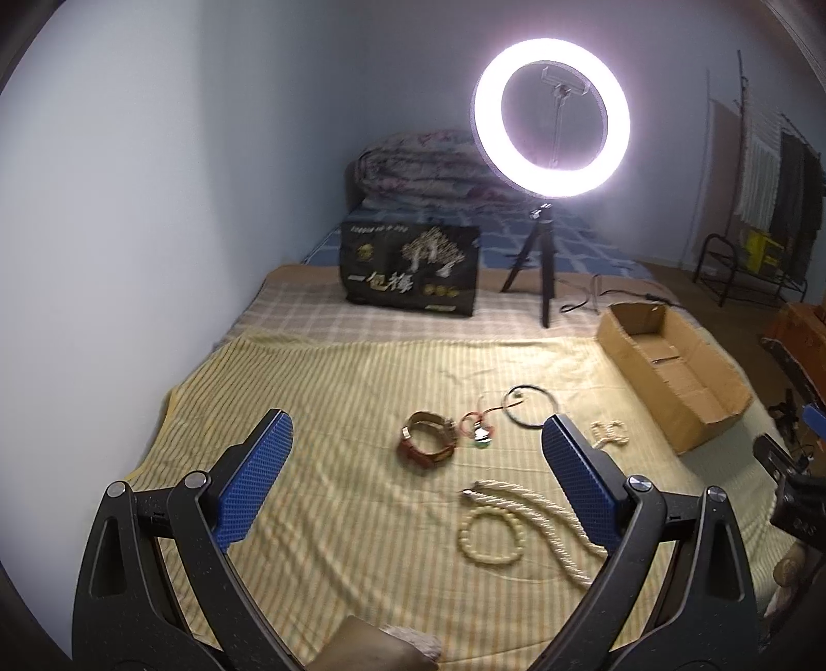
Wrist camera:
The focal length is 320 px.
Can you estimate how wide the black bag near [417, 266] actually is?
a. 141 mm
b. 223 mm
a
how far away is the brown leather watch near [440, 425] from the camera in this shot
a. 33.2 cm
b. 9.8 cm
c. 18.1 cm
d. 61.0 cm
a
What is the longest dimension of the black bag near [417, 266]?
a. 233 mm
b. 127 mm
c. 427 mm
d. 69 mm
a
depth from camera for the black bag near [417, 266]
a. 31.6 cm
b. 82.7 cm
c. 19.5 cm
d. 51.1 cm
d
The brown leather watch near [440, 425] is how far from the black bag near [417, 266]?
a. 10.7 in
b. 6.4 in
a
